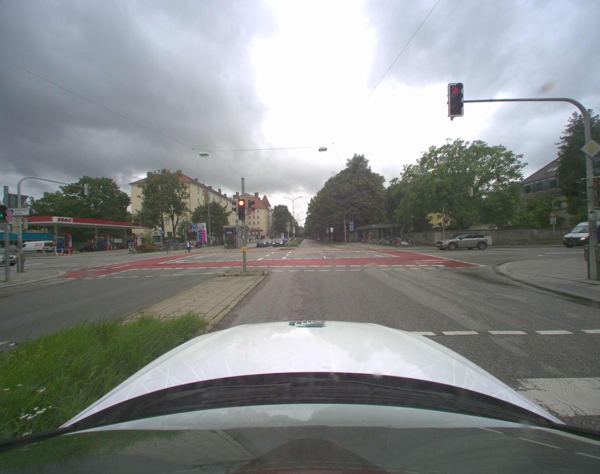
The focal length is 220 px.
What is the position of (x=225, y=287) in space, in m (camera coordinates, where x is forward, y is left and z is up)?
(6.68, 2.34, -1.52)

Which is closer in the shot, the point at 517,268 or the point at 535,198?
the point at 517,268

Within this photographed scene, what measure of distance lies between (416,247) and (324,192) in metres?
29.8

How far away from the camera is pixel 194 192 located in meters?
59.3

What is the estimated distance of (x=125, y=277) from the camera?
10247 mm

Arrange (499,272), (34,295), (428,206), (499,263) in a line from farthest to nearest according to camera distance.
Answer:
(428,206) > (499,263) > (499,272) > (34,295)

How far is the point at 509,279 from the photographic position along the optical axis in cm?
740

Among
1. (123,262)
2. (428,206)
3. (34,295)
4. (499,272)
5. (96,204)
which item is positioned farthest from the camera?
(96,204)

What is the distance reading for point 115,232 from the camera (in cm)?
6023

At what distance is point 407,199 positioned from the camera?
28.0m

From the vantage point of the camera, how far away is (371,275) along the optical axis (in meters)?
8.73

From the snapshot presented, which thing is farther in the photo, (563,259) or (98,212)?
(98,212)

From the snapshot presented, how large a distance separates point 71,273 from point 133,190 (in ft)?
188

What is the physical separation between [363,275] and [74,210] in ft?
251

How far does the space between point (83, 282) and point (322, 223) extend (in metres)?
41.6

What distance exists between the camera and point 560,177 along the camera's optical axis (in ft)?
106

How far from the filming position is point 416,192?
26668 mm

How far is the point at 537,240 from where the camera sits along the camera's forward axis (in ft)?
85.3

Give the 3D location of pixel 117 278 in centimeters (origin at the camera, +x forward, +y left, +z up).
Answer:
(1005, 835, -187)

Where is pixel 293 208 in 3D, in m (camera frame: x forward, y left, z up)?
(50.24, 2.34, 5.90)

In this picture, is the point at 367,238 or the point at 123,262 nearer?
the point at 123,262

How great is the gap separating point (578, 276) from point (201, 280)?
499 inches

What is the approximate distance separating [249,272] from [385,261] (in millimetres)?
8124
